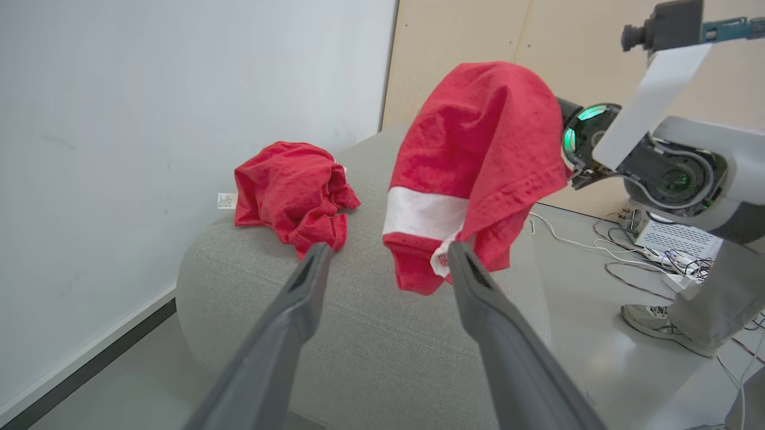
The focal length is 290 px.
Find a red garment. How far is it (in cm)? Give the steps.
Location: (293, 189)
Edges: (239, 166), (347, 222)
Size in pixels = sqrt((347 - 239)**2 + (222 - 166)**2) = 122 px
True size ~ 17.6 cm
Distance from the camera = focal length * true size / size in pixels = 290 * 17.6 / 122 = 41.8 cm
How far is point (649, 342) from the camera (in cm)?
81.7
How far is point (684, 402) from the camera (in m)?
0.658
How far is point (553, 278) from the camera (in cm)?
104.4
